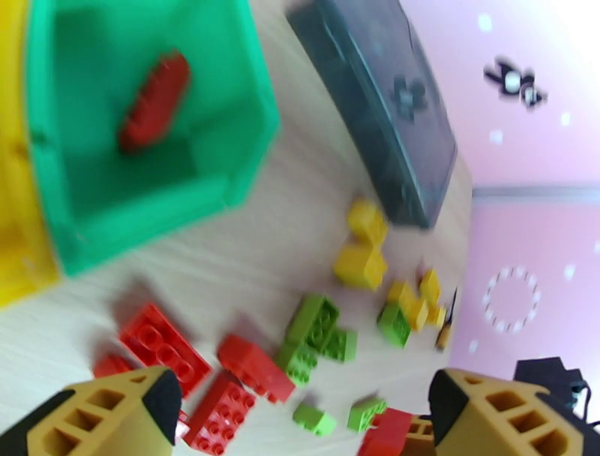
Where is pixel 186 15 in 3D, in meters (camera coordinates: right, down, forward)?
(-0.076, -0.143, 0.157)

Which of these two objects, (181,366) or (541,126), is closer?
(181,366)

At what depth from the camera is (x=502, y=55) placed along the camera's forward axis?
1.209 feet

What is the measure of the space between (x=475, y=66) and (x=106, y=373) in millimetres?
616

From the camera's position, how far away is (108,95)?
0.152 meters

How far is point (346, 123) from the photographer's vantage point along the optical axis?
0.323 meters

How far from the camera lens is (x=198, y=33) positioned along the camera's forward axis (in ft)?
0.510

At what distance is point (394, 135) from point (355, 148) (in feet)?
0.188

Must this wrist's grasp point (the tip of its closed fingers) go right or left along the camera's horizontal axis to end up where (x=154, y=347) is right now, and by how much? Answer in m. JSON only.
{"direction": "left", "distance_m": 0.090}

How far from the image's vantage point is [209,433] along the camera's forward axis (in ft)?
0.611

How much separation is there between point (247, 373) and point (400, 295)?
0.249 m

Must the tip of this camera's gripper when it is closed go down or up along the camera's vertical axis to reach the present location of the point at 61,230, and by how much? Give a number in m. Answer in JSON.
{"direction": "up", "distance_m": 0.049}

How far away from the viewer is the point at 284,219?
0.872 feet

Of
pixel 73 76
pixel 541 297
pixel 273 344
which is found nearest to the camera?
pixel 73 76

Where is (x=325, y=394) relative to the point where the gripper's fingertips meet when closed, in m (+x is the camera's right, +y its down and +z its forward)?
(0.023, 0.127, 0.222)

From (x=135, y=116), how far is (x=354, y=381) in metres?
0.355

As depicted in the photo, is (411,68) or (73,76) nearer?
(73,76)

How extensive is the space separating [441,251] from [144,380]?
56.8 cm

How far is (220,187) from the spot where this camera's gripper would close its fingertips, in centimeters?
12.1

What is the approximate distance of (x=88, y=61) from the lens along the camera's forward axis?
0.136 metres

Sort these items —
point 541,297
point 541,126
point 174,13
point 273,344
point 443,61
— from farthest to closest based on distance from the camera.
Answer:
point 541,297 → point 541,126 → point 443,61 → point 273,344 → point 174,13

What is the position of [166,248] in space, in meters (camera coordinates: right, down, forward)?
(-0.088, 0.010, 0.190)

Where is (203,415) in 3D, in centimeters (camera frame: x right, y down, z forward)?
(-7.2, 13.2, 19.2)

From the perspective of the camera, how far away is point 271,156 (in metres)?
0.254

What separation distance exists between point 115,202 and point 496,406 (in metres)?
0.206

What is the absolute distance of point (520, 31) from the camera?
0.304m

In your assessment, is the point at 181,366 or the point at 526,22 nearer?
the point at 181,366
